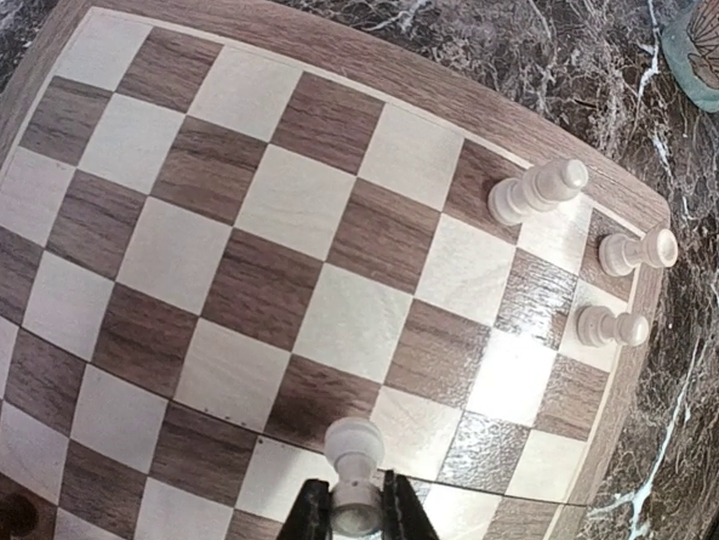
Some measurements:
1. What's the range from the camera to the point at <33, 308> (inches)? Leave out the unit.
4.3
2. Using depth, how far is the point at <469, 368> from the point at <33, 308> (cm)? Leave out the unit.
15.1
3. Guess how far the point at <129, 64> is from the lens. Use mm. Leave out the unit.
121
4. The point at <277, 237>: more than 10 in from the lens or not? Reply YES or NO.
NO
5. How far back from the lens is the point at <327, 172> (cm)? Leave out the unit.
13.1
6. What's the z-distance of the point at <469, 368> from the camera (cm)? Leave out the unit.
13.5
